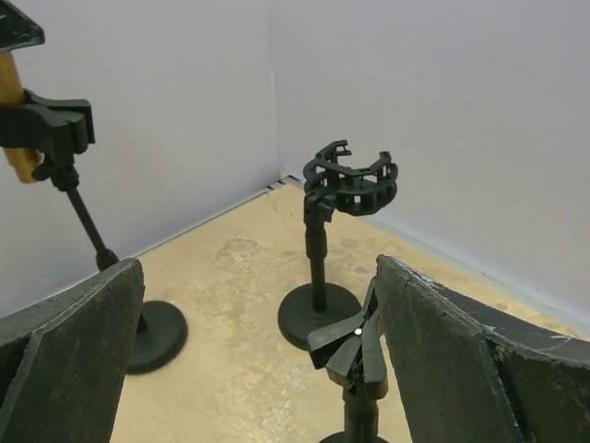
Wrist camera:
the round-based stand @ [162, 338] separation from fingertips: 42.2 cm
